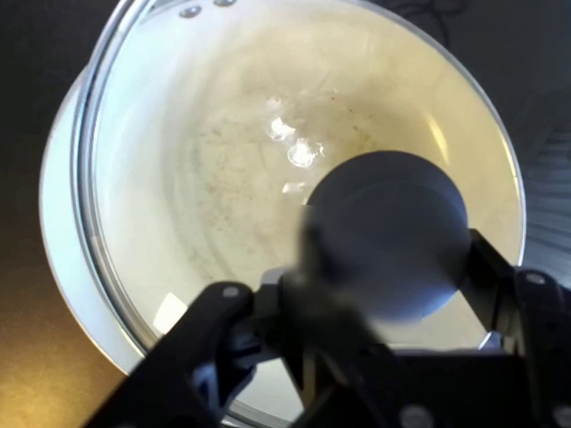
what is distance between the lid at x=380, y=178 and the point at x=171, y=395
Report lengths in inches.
approx. 3.8 in
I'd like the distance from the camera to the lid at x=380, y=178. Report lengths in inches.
approx. 5.8 in
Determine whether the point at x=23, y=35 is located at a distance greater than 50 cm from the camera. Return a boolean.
false
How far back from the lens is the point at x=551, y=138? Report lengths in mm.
approx. 275 mm
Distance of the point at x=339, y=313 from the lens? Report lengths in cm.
approx. 10.0 cm
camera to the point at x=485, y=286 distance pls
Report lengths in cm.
approx. 13.8 cm
